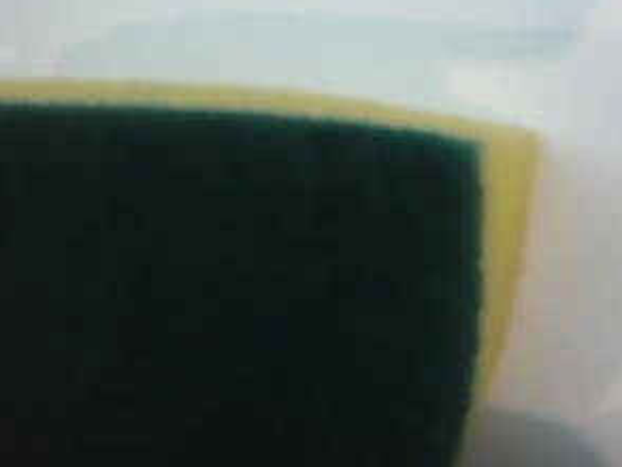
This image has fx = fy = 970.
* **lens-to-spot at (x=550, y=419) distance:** 110 millimeters
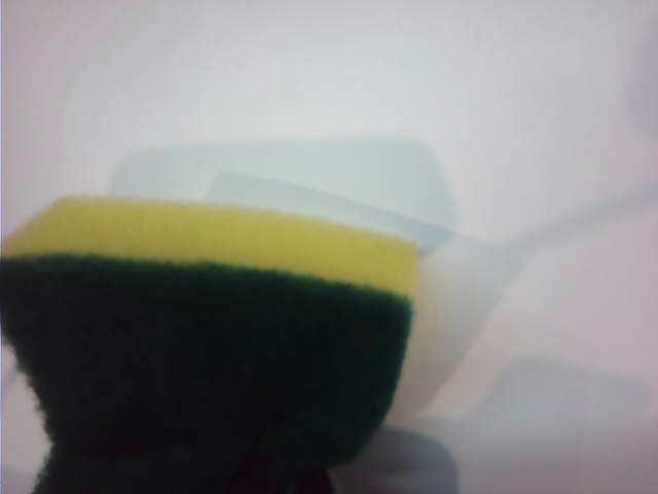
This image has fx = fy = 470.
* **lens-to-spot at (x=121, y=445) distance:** 100 millimeters
